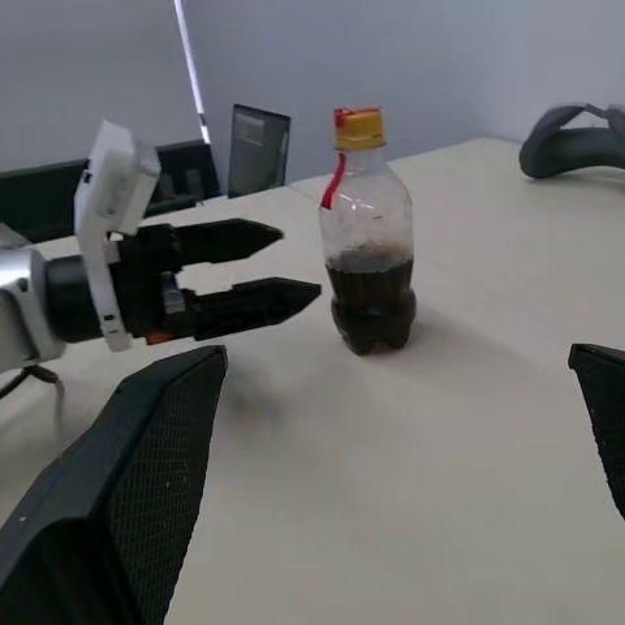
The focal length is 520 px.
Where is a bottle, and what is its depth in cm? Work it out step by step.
Pixel: (366, 249)
Endpoints: (357, 109), (376, 348)
Apparent size = √((376 − 357)² + (348 − 109)²) = 240 px
True size ≈ 16.0 cm
Distance from the camera = focal length × true size / apparent size = 520 × 16.0 / 240 = 34.7 cm
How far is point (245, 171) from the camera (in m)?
1.025
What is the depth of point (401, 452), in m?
0.293
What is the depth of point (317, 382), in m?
0.357
